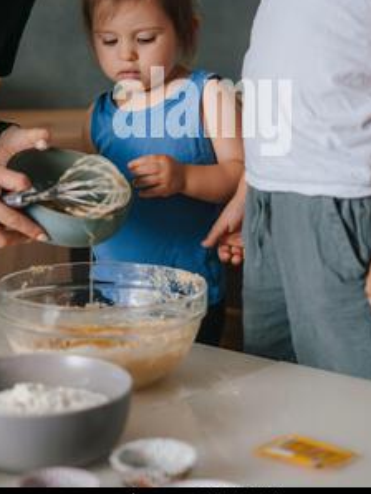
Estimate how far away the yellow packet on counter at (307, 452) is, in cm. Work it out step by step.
Edges: (266, 442), (348, 463)
Real size ≈ 6.8 cm
Size in pixels = √((348 − 266)² + (463 − 442)²) = 85 px
Focal length ≈ 1010 px
Distance = focal length × real size / size in pixels = 1010 × 6.8 / 85 = 80.8 cm
